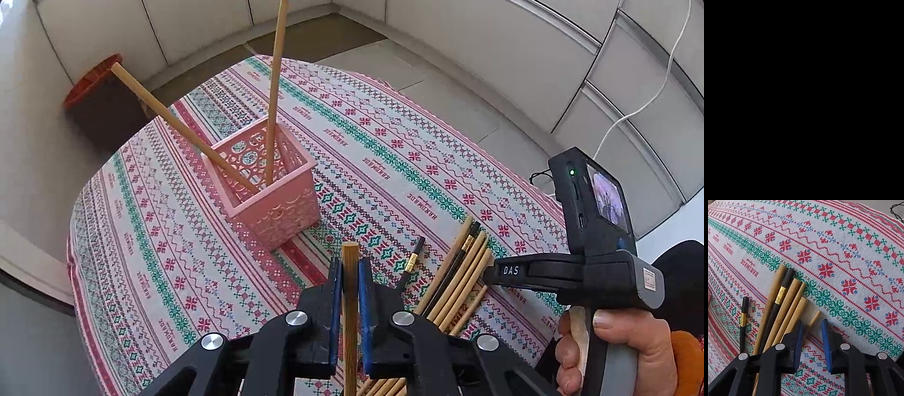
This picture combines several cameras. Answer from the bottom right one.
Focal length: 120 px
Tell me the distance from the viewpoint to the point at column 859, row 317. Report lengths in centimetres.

11.1 cm.

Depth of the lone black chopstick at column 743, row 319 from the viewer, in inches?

5.7 in.

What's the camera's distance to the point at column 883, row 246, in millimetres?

99 mm.

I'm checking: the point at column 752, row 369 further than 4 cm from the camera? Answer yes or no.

Yes.

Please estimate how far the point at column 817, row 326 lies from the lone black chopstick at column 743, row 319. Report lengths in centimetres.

9.7 cm.

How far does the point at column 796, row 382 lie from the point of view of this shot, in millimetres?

134 mm.

